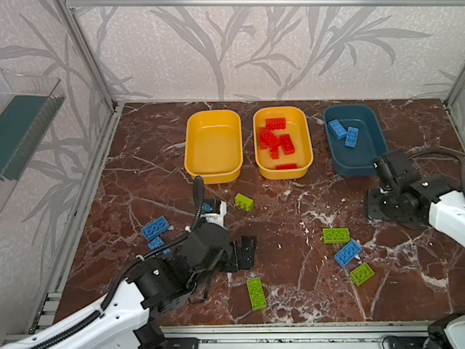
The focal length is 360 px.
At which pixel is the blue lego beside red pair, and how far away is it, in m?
(340, 132), 1.125 m
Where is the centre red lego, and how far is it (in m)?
(265, 135), 1.074 m
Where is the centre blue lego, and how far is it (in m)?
(347, 253), 0.880 m
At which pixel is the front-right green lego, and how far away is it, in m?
(361, 274), 0.850 m
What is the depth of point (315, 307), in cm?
81.9
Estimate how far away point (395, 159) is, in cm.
67.4
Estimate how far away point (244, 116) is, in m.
1.195
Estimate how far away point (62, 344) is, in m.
0.460
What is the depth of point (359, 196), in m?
1.004
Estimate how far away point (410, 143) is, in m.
1.126
